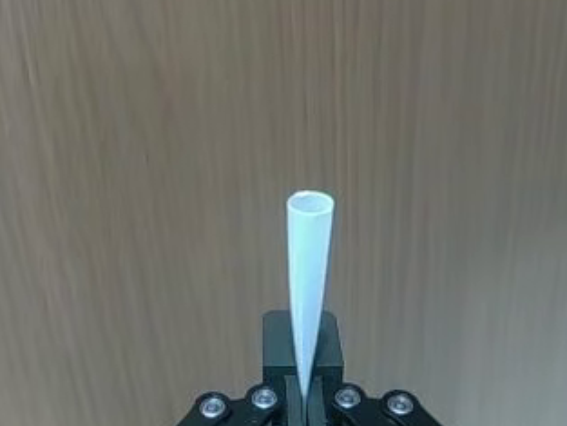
How far from the camera would you say the surface at (x=346, y=267) is? Answer in millimetres.
Answer:
about 271 millimeters
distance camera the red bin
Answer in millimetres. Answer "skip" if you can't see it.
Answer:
skip
Need the camera-distance difference: the surface at (x=330, y=169) minus the surface at (x=274, y=392). Answer in millimetres.
Answer:
about 84 millimeters
